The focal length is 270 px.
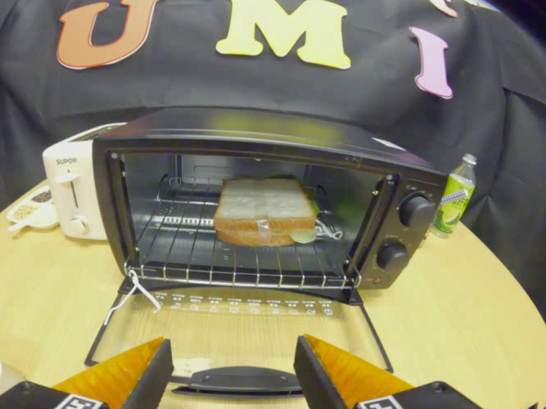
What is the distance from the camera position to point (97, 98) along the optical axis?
52.0cm

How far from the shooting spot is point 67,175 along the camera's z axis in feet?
0.805

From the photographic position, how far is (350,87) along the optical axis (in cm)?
63.2

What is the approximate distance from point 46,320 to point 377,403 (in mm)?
306

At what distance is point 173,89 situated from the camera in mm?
558

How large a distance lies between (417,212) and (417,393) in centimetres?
18.3

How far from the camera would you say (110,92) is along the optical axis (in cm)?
52.2

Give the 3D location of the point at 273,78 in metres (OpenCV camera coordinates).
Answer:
(0.013, -0.357, 0.595)

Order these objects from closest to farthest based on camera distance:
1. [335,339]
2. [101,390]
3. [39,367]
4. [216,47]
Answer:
[101,390]
[39,367]
[335,339]
[216,47]

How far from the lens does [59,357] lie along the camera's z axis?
0.147m

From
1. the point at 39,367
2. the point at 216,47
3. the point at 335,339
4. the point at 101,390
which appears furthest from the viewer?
the point at 216,47

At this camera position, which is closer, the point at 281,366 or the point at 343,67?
the point at 281,366

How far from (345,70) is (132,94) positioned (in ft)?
1.760

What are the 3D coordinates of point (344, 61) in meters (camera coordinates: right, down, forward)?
(0.201, -0.445, 0.604)

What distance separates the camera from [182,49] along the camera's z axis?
0.524 meters

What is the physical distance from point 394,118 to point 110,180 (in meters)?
0.751

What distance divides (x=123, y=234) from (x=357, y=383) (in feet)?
0.723

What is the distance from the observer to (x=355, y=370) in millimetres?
93

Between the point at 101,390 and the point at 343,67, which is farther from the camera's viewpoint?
the point at 343,67

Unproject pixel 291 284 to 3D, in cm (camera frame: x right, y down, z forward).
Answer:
(2.0, 9.2, 26.0)

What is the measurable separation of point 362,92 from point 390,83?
0.347ft

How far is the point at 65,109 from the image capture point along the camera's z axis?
506 millimetres

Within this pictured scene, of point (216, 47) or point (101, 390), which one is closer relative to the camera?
point (101, 390)
